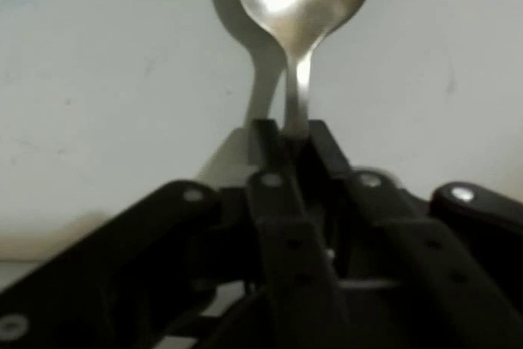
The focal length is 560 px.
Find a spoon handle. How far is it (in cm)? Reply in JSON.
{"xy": [300, 65], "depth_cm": 15.4}
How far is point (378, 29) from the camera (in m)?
0.17
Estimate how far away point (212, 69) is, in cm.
17.3
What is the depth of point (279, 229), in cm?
10.1
